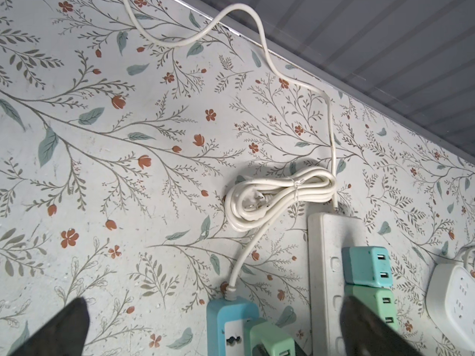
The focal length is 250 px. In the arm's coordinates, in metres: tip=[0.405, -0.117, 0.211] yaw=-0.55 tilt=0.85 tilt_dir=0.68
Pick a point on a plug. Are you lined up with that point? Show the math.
Plug: at (272, 344)
Going straight down, the gripper lands at: (145, 278)
Offset right in the image ≈ 0.099 m
Offset up in the image ≈ -0.046 m
Image right, in the arm's axes = (cos(yaw), sin(yaw)) = (cos(-0.55), sin(-0.55)) = (0.853, -0.523)
Image up, in the arm's axes = (-sin(yaw), cos(yaw)) = (0.523, 0.853)
Move = offset right × image right + offset up × image up = 0.099 × (0.853, -0.523) + (-0.046) × (0.523, 0.853) = (0.060, -0.091) m
Goal = tip + move = (0.405, -0.117) + (0.060, -0.091) = (0.465, -0.208) m
Length of the move = √(0.060² + (-0.091)²) = 0.109 m
Lined up (within 0.02 m)? 0.109 ≥ 0.02, so no
